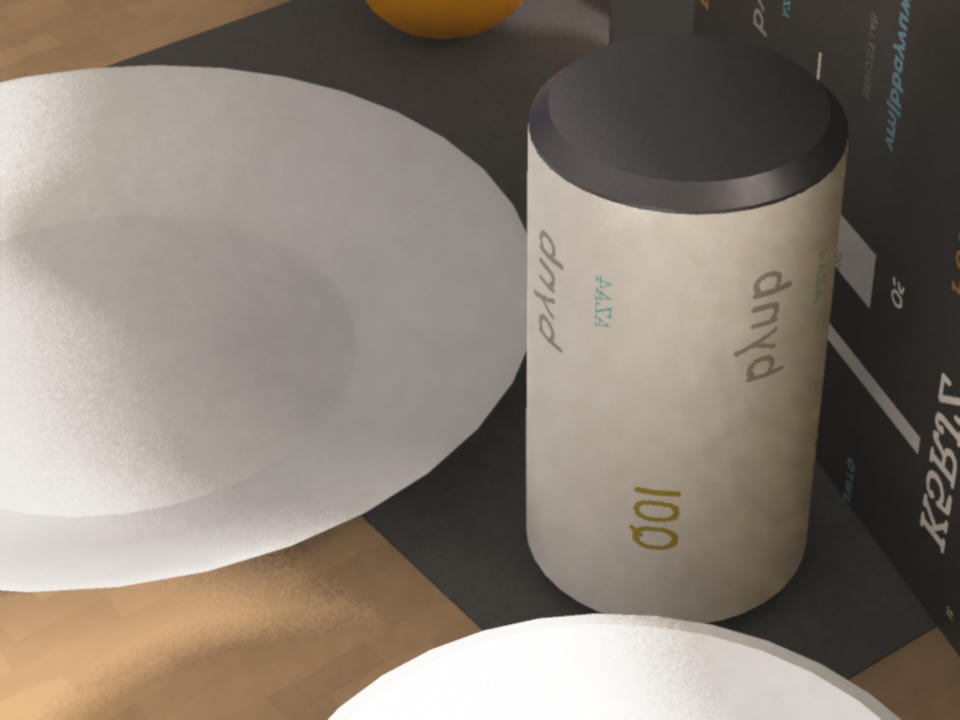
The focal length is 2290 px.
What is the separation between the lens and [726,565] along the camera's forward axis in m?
0.508

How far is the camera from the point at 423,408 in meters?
0.563

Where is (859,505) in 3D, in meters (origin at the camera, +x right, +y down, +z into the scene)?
(0.091, 0.035, 0.549)

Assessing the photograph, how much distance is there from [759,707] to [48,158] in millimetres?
301

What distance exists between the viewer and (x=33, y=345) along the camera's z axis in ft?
1.980

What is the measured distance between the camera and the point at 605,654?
458mm

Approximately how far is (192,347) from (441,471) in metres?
0.081

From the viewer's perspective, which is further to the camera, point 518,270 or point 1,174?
point 1,174

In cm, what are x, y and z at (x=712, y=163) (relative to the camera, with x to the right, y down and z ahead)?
(4.6, -3.9, 45.4)

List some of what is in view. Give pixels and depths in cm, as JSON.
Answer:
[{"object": "can", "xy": [678, 322], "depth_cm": 46.5}]

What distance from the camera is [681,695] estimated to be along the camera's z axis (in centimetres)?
45.9

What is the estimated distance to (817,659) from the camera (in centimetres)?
51.5

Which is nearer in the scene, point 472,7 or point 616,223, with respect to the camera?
point 616,223

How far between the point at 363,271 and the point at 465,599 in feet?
0.409

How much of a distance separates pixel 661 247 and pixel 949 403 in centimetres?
8.2

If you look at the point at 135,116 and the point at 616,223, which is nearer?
the point at 616,223

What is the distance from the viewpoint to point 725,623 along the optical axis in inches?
20.66

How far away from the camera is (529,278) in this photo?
0.493 m
